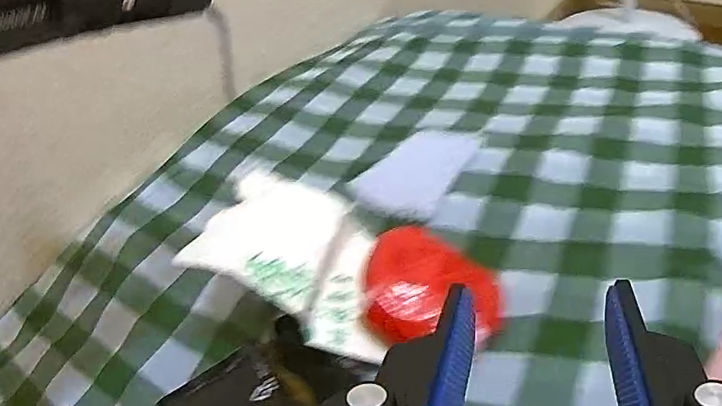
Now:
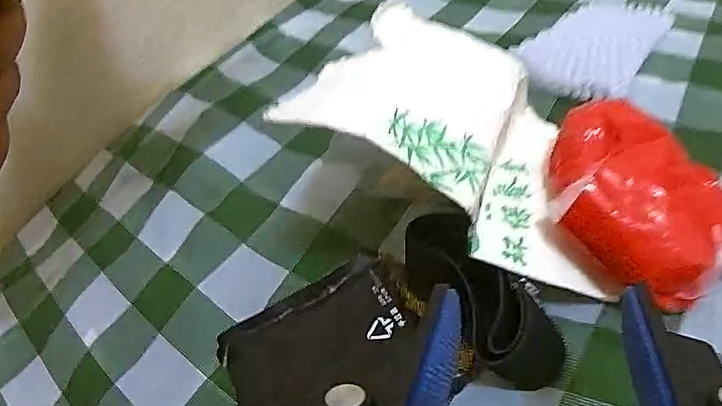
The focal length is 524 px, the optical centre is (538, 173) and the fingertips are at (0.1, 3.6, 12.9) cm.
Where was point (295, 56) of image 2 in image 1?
[196, 185]
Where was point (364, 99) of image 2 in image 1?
[235, 240]
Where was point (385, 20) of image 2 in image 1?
[251, 175]
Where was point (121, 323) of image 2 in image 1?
[87, 396]
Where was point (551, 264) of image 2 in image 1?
[364, 345]
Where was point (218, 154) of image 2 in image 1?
[145, 269]
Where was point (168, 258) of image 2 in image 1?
[117, 348]
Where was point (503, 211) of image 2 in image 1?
[331, 312]
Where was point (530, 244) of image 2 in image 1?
[351, 332]
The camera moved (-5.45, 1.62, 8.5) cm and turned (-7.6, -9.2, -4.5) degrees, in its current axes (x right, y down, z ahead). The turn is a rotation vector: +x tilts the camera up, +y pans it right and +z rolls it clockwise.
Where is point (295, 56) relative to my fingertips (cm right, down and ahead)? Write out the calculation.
Match in image 1: (196, 185)
Lens distortion: too large to triangulate
Depth by eye: about 30.4 cm
Right of the camera: about -15.6 cm
Down from the camera: about -7.5 cm
Offset = (right, down, depth) - fingertips = (-15.6, -7.5, 30.4) - (0.1, 3.6, 12.9) = (-15.7, -11.1, 17.5) cm
Is that point where the fingertips would close? no
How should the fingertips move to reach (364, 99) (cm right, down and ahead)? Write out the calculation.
Match in image 1: (235, 240)
Lens distortion: too large to triangulate
Depth by eye: about 14.7 cm
Right of the camera: about -5.1 cm
Down from the camera: about -2.2 cm
Offset = (right, down, depth) - fingertips = (-5.1, -2.2, 14.7) - (0.1, 3.6, 12.9) = (-5.2, -5.8, 1.8) cm
Is that point where the fingertips would close? no
